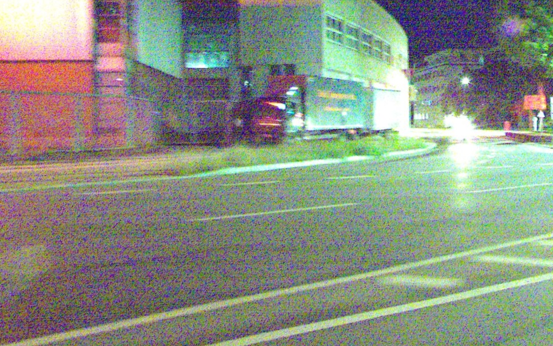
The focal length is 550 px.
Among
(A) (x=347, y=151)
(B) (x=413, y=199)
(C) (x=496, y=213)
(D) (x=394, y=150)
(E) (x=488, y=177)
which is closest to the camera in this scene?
(C) (x=496, y=213)

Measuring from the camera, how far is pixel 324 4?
121 ft

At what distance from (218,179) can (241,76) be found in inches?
1380

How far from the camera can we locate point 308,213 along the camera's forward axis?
27.2 feet

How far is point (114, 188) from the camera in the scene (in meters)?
10.9

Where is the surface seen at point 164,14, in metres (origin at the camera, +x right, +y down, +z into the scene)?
(-7.19, -9.81, 35.02)

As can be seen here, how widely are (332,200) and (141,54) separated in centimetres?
2251

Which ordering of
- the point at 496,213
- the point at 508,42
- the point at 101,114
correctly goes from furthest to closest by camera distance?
the point at 508,42 > the point at 101,114 > the point at 496,213

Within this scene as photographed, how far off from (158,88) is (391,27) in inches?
1154

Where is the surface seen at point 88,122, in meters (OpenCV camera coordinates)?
(-9.04, -2.42, 27.06)

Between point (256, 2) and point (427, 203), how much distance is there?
31.8 meters

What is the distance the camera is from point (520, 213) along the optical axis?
27.3 feet

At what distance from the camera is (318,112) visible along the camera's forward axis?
99.0 ft

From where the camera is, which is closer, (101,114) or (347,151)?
(347,151)

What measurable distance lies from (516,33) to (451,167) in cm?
2125

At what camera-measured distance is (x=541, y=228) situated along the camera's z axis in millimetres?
7191

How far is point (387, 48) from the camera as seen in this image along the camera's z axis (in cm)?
5297

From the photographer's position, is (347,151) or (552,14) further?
(552,14)

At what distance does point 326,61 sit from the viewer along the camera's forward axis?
37403 mm

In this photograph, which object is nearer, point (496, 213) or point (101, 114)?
point (496, 213)

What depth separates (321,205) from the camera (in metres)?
9.11

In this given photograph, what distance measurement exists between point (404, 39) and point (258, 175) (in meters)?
57.6

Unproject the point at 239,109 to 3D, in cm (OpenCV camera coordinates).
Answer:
(-199, -339, 3022)
